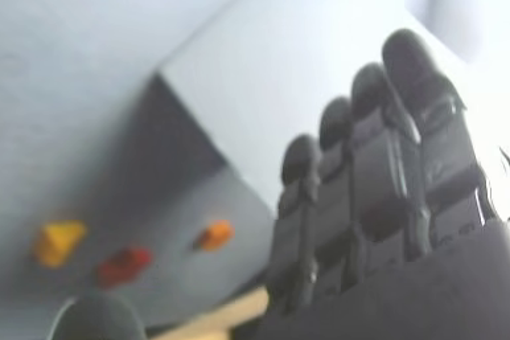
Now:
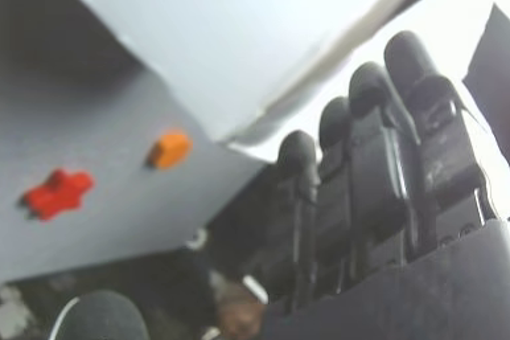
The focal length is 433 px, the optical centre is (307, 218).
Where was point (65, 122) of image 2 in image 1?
[148, 211]
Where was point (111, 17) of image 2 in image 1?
[240, 163]
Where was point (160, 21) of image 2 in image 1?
[275, 171]
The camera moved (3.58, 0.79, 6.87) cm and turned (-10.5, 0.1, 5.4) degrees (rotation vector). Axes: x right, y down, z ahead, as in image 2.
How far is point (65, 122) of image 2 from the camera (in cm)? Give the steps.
Match in image 1: (148, 211)
Lens distortion: small
Without the rotation = (148, 211) rotated by (10.5, -0.1, -5.4) degrees = (141, 146)
Disparity in x = 141 - 65 = 76 px
Pixels from centre = 141 - 307 = -166 px
Depth = (focal length · move right - pixels from centre · move ahead) / disparity = (433 · 3.58 - (-166) · 6.87) / 76 = (1550.14 - (-1140.42)) / 76 = 2690.56 / 76 = 35.4 cm
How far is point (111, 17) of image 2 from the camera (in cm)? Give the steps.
Match in image 1: (240, 163)
Lens distortion: small
Without the rotation = (240, 163) rotated by (10.5, -0.1, -5.4) degrees = (228, 87)
Disparity in x = 228 - 111 = 117 px
Pixels from centre = 228 - 307 = -79 px
Depth = (focal length · move right - pixels from centre · move ahead) / disparity = (433 · 3.58 - (-79) · 6.87) / 117 = (1550.14 - (-542.73)) / 117 = 2092.87 / 117 = 17.9 cm
